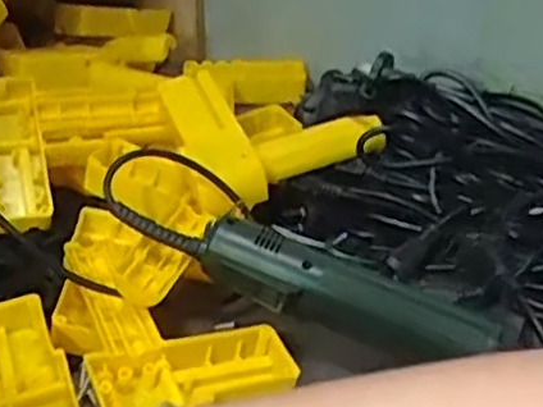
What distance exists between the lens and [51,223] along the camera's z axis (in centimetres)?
56.1

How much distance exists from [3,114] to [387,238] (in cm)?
29.8

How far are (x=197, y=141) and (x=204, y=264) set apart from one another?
115 mm

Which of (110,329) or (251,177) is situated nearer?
(110,329)

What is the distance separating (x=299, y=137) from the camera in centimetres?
59.7

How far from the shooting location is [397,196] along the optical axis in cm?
58.5

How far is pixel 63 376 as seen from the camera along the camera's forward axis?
43.2 centimetres

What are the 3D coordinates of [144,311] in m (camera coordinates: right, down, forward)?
(-0.075, 0.064, 0.466)

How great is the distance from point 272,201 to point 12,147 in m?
0.20

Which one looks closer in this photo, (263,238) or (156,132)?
(263,238)

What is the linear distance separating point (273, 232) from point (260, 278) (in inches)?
1.59

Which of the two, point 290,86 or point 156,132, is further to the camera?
point 290,86

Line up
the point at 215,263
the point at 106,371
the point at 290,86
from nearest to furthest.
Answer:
the point at 106,371 → the point at 215,263 → the point at 290,86

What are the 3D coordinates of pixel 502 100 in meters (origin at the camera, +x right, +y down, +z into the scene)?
(0.192, -0.085, 0.699)

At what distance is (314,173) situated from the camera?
0.59m

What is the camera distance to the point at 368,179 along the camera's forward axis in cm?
59.2

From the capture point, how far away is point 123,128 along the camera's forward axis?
0.62 metres

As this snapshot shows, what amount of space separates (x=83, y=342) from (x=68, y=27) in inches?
15.55

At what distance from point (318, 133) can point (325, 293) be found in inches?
5.98

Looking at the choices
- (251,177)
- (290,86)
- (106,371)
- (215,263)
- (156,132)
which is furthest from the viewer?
(290,86)

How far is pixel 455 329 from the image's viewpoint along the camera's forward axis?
18.42 inches

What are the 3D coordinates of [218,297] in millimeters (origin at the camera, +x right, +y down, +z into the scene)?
(-34, 61, 518)

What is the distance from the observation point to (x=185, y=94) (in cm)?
58.1
